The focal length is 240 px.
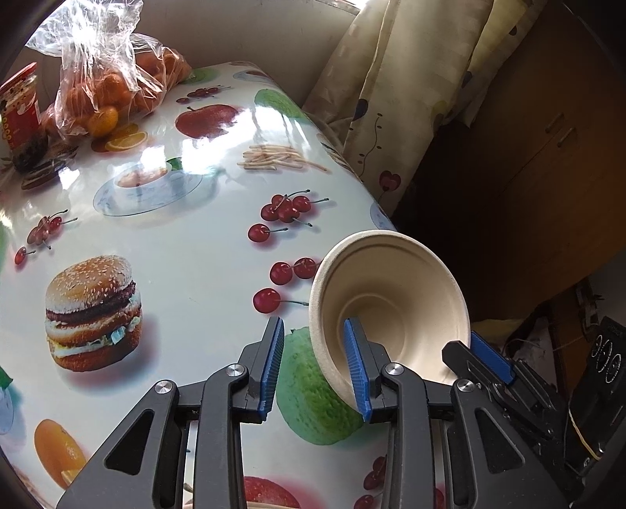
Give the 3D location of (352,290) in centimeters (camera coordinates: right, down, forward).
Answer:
(3.2, 2.1, 18.2)

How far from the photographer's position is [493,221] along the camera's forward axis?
612 mm

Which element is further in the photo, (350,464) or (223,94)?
(223,94)

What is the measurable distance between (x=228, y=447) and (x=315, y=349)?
75mm

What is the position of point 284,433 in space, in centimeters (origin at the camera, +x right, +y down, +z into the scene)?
(-1.8, 11.4, 13.1)

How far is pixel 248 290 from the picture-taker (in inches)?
6.71

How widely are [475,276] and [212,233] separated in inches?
33.37

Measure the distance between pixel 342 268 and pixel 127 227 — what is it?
0.568 feet

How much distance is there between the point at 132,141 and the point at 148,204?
109 mm

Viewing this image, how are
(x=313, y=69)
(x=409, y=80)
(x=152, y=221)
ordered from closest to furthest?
(x=152, y=221)
(x=409, y=80)
(x=313, y=69)

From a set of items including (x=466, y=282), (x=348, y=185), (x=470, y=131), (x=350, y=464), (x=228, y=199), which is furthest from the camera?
(x=466, y=282)

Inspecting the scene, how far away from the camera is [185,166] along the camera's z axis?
0.199 metres

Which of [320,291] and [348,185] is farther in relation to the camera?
[348,185]

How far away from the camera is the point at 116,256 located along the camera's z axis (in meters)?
0.140

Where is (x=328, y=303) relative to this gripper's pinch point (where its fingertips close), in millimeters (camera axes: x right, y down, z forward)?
(11, -9, 23)

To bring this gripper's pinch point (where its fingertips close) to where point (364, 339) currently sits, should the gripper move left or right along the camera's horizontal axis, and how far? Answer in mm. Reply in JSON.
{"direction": "right", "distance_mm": 24}

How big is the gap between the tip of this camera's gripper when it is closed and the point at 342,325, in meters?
0.054

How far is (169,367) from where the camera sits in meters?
0.125

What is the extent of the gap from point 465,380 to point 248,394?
0.078m

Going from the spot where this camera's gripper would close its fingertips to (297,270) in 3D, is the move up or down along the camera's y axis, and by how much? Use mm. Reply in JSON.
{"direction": "up", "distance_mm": 29}

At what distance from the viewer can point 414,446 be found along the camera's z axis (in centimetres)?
4.5

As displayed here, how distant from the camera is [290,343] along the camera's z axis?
163mm

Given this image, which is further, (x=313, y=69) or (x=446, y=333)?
(x=313, y=69)

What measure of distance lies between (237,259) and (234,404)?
12.6 cm

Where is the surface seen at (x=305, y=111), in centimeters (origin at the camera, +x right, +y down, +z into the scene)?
(-1.5, -41.1, 55.8)

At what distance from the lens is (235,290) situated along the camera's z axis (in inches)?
6.57

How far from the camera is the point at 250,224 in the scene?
19.5 centimetres
